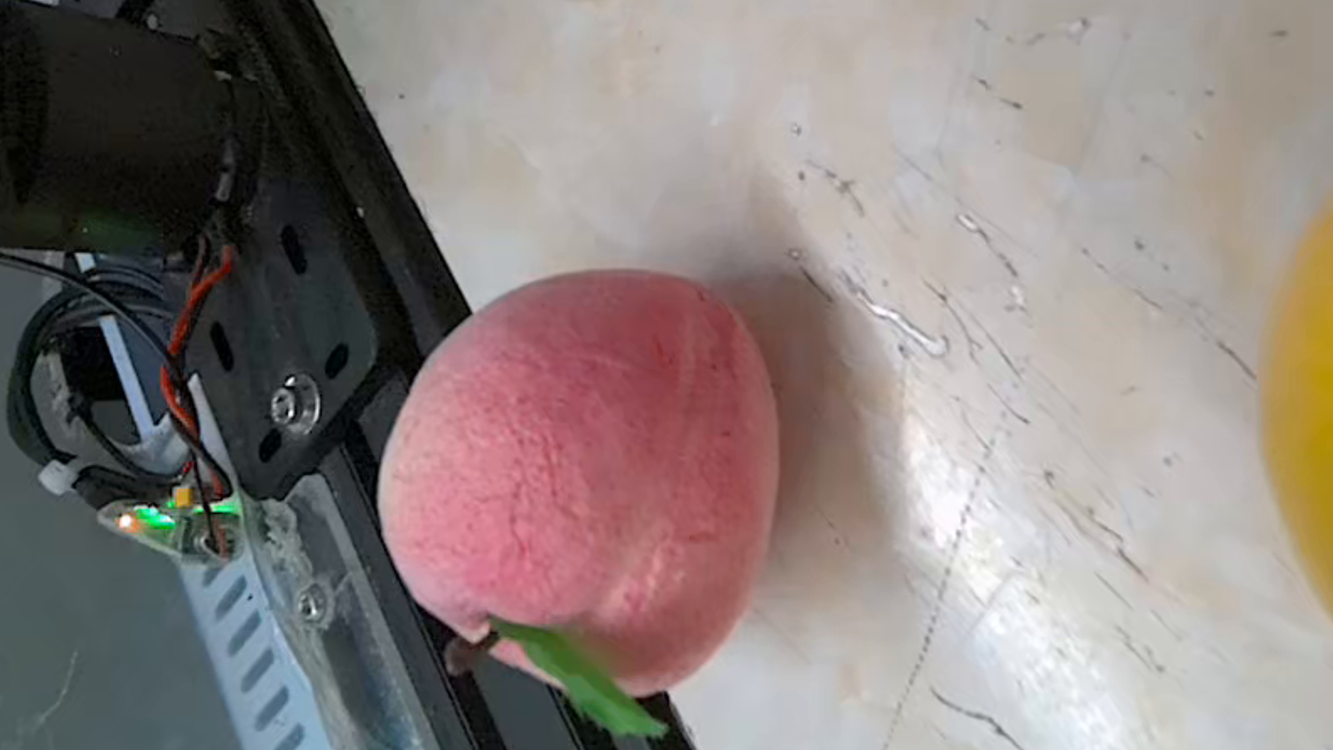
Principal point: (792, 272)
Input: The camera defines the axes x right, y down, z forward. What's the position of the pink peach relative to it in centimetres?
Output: (-3.2, 3.7, 19.0)
